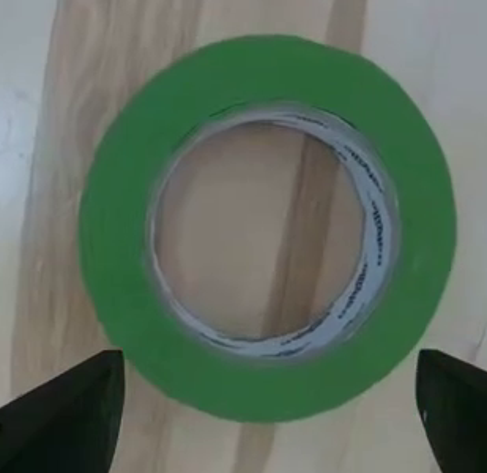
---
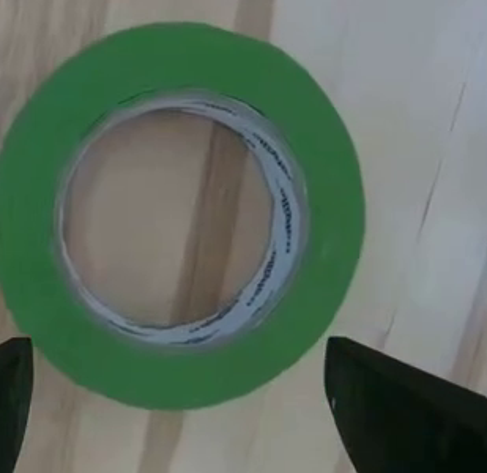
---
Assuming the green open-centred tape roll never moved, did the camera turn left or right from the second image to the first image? left
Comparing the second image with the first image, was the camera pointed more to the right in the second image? yes
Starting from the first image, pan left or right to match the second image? right
